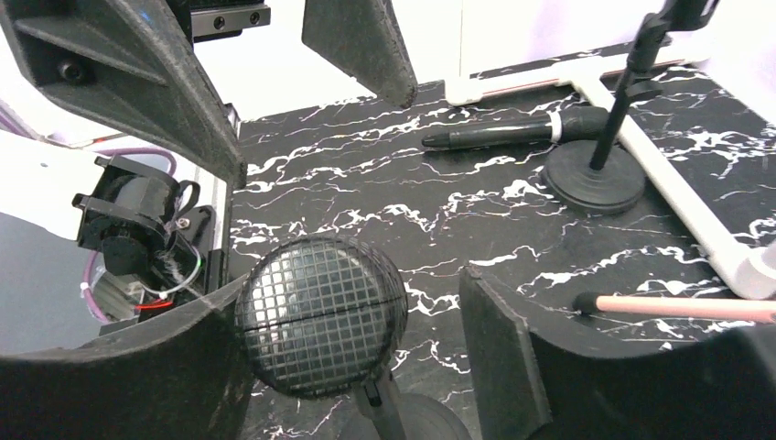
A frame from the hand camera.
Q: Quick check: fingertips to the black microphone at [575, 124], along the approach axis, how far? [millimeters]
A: Approximately 327 mm.
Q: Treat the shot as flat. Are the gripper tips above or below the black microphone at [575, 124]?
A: Below.
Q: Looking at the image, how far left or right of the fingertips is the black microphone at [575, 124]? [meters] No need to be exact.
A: 0.24 m right.
